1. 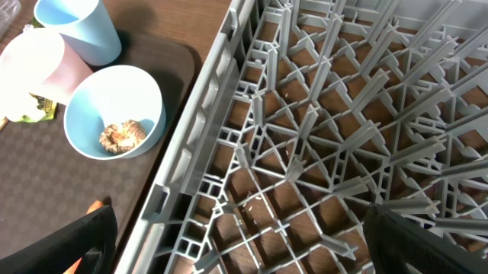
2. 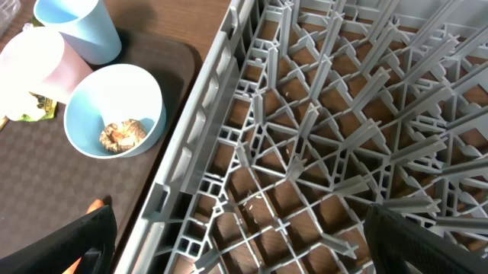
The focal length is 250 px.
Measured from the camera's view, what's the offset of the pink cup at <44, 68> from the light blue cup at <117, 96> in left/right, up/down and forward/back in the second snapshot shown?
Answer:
2.3 in to the left, then 0.9 in up, then 1.9 in back
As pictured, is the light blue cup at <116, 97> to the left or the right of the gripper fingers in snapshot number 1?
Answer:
left
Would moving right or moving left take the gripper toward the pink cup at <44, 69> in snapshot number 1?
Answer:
left
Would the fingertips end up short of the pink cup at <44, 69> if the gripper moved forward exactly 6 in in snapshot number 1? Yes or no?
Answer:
yes
